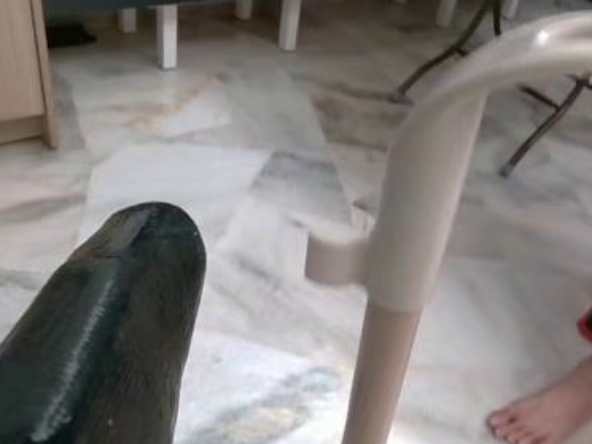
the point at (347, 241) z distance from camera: 19.7cm
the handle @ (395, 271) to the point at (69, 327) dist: 13.8cm
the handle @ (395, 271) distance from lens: 19.5cm
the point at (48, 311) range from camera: 7.2cm
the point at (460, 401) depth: 99.0cm
